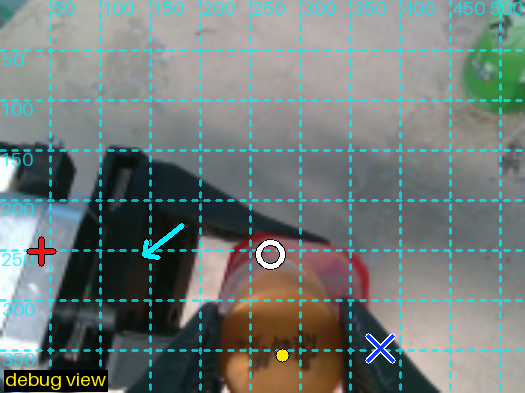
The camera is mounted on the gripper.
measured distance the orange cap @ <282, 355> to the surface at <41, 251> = 6.5 cm.
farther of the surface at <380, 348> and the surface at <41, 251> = The surface at <41, 251>.
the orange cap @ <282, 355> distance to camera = 8.6 cm.
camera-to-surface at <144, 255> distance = 16.9 cm.
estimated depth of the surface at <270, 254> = 14.4 cm.
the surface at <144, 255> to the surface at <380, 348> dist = 12.2 cm.
